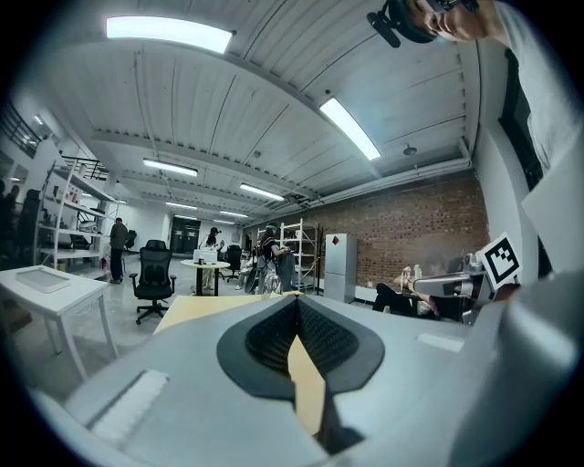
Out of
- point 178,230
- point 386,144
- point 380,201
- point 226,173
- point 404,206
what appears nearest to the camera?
point 386,144

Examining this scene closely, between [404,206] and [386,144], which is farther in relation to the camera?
[404,206]

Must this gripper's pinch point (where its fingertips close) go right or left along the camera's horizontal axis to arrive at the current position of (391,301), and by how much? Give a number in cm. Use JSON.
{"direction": "right", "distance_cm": 113.1}

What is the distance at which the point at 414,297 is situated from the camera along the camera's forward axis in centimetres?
104.9

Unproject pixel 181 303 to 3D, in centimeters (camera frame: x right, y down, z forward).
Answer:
(-69.0, 45.2, 65.4)

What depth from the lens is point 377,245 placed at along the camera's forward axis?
2.665 metres

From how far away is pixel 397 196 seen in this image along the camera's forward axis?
240.8 centimetres

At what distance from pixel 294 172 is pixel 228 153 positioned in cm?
145.1

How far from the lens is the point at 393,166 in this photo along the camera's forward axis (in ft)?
7.545

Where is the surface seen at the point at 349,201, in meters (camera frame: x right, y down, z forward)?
(1.451, -0.745, 3.320)

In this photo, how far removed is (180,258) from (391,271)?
6.969m

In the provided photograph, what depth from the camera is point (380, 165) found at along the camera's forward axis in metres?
2.358

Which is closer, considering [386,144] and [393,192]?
[386,144]

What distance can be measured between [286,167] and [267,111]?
1353 millimetres

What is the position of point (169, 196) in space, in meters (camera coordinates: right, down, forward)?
(-4.667, -1.278, 4.101)

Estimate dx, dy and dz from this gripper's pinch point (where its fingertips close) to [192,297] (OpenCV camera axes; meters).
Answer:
(-0.707, 0.416, 0.665)

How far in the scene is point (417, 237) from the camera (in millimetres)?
2048

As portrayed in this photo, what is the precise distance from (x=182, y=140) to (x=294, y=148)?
2011 mm

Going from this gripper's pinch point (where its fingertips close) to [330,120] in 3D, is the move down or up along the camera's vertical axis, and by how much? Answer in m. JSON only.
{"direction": "up", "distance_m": 1.390}

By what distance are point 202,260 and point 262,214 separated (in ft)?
11.933

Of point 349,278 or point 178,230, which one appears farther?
point 178,230

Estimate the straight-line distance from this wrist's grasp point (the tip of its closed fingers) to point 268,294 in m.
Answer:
0.897

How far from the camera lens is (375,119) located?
1.393 metres

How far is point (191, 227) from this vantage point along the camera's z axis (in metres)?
4.856

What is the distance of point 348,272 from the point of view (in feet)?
8.643

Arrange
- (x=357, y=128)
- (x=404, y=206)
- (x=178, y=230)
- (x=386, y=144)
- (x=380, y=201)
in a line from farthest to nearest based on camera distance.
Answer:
(x=178, y=230) > (x=380, y=201) > (x=404, y=206) > (x=386, y=144) > (x=357, y=128)

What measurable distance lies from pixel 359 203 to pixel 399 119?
2.046 metres
